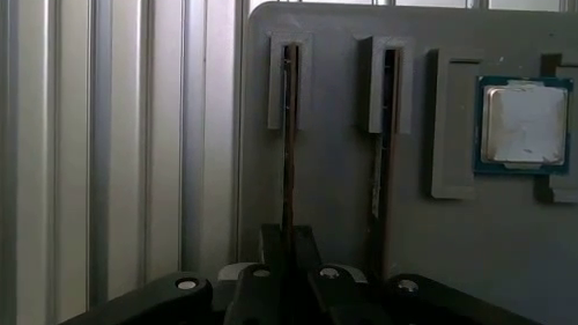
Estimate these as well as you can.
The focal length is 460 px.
Q: Edge to edge, how wide is the small square silver CPU?
[1] 32 mm
[2] 54 mm
A: 1
Q: From the camera, how far is the small square silver CPU?
[1] 172 mm
[2] 114 mm
[3] 260 mm
A: 1
